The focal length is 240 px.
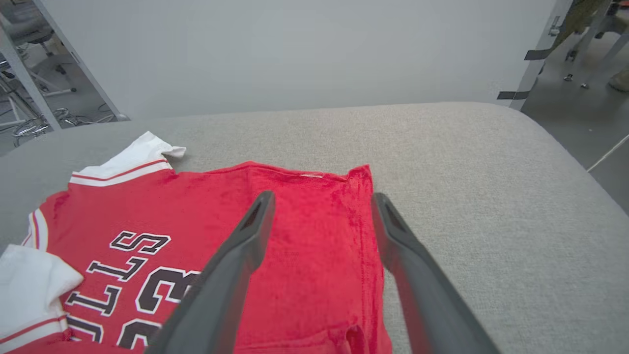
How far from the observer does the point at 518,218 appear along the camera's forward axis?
0.794ft

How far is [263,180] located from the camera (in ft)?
0.924

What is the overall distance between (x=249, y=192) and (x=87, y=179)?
255 millimetres

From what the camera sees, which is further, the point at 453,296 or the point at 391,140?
the point at 391,140

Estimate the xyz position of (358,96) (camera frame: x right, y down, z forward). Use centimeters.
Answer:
(11.8, -20.5, 62.4)

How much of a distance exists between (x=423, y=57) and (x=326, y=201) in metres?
0.457

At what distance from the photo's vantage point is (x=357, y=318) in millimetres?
188

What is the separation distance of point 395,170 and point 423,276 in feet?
0.823

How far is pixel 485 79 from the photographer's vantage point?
545mm

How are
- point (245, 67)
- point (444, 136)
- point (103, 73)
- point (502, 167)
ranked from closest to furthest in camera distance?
point (502, 167)
point (444, 136)
point (245, 67)
point (103, 73)

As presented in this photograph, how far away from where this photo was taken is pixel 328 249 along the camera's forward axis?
0.234m

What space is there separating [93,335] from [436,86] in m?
0.713

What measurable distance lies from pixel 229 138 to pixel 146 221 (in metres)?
0.170

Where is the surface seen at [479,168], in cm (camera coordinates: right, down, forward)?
(20.9, -0.8, 29.7)

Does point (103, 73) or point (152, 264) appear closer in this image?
point (152, 264)

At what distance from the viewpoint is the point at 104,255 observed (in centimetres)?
25.5

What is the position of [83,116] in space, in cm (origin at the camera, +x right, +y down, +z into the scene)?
(-149.7, -38.8, 151.9)

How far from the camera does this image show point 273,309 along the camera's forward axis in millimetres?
202

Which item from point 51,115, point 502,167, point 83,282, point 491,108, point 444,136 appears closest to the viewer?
point 83,282

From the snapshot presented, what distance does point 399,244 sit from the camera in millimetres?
78

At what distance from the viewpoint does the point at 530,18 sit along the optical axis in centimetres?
44.7

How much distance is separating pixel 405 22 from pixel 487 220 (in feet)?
1.443

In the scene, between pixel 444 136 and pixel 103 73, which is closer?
pixel 444 136
